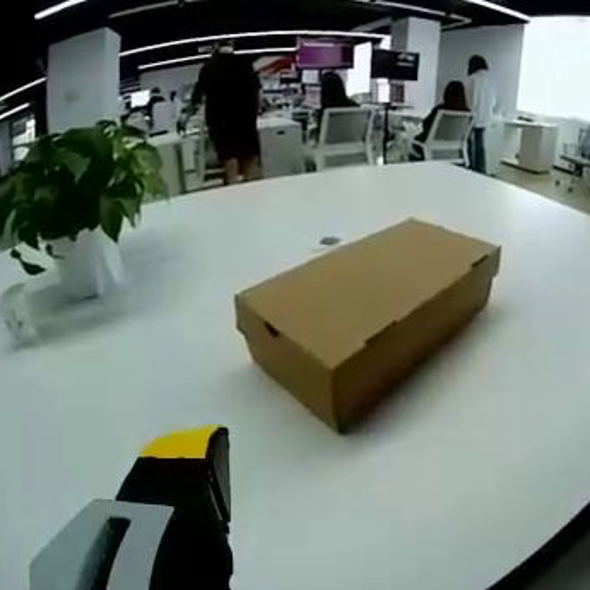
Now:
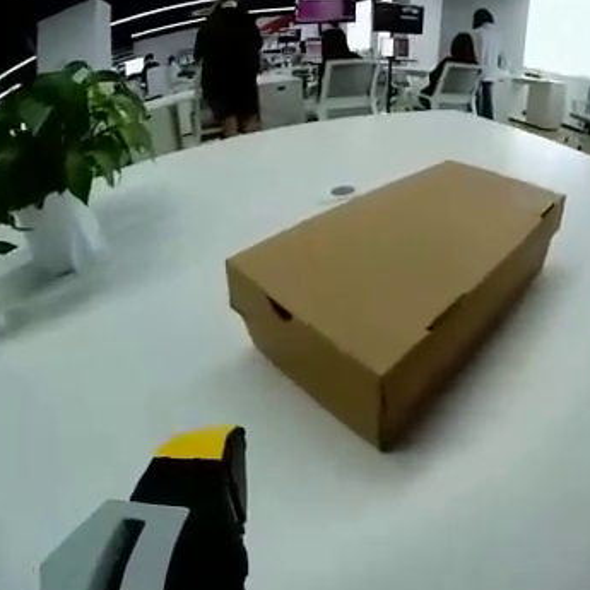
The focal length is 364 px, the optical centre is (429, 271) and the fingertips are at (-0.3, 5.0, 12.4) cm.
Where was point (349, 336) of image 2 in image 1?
[316, 345]
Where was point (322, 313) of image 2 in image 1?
[300, 332]
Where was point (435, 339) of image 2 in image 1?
[375, 350]
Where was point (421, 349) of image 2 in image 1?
[364, 356]
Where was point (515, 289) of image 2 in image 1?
[459, 320]
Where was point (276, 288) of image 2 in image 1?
[270, 314]
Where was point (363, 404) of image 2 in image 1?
[322, 394]
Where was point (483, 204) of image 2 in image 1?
[429, 256]
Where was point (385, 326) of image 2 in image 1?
[340, 338]
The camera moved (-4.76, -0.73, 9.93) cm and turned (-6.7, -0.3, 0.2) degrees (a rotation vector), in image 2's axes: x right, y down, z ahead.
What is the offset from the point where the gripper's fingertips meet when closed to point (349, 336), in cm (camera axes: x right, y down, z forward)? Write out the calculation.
Match in image 1: (316, 345)
Lens distortion: too large to triangulate
Depth: about 18.6 cm
Right of the camera = (x - centre x) * depth / focal length = (349 - 429) * 18.6 / 364 = -4.1 cm
Down from the camera = (y - centre y) * depth / focal length = (336 - 271) * 18.6 / 364 = 3.3 cm
From the fingertips = (right, down, depth) - fingertips = (-4.1, 3.3, 18.6) - (-0.3, 5.0, 12.4) = (-3.8, -1.7, 6.2) cm
Between the fingers? no
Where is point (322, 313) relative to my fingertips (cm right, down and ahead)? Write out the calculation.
Match in image 1: (300, 332)
Lens distortion: too large to triangulate
Depth: about 19.8 cm
Right of the camera: about -6.1 cm
Down from the camera: about 2.4 cm
From the fingertips = (right, down, depth) - fingertips = (-6.1, 2.4, 19.8) - (-0.3, 5.0, 12.4) = (-5.8, -2.6, 7.4) cm
Between the fingers? no
